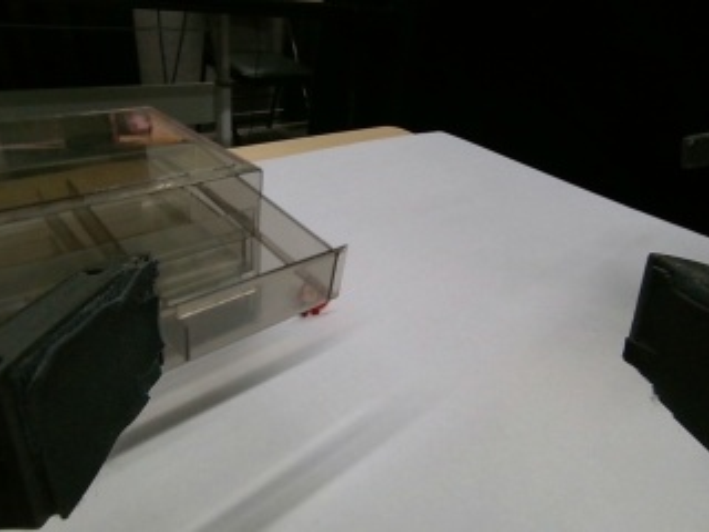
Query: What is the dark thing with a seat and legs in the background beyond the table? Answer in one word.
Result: Chair
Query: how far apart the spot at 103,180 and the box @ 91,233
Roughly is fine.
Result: 4 inches
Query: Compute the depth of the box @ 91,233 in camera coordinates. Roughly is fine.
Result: 9 inches
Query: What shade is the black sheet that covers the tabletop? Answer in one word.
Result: White
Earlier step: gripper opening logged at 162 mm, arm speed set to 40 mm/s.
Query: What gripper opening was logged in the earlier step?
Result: The gripper opening was logged at 162 mm.
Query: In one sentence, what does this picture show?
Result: A clear plastic drawer unit with a drawer pulled open sits on a white-covered table, with dark gripper fingers at both sides of the view.
